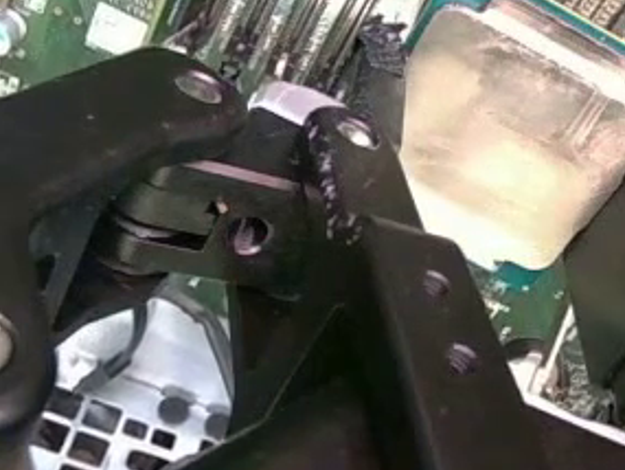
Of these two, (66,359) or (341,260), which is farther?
(66,359)

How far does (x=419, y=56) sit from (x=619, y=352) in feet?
0.18

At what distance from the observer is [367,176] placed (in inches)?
4.15

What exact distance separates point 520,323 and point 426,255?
0.18 metres

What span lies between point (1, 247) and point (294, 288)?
0.147ft

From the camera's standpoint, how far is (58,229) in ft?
0.28

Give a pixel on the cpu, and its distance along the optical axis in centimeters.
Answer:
(527, 102), 13.6 centimeters

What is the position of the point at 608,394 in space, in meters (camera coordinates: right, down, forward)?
(0.043, 0.023, 0.124)

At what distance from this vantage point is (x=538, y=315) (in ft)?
0.83

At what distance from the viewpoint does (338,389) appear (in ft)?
0.26

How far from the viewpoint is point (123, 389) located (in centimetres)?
31.1

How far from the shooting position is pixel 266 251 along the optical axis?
10.9cm

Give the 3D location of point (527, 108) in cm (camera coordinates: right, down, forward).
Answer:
(3.5, -2.0, 13.7)

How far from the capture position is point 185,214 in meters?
0.10

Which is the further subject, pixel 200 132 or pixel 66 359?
pixel 66 359

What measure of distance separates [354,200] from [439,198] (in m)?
0.05

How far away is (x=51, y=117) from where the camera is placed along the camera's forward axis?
9.1 centimetres

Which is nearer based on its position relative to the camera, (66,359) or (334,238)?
(334,238)
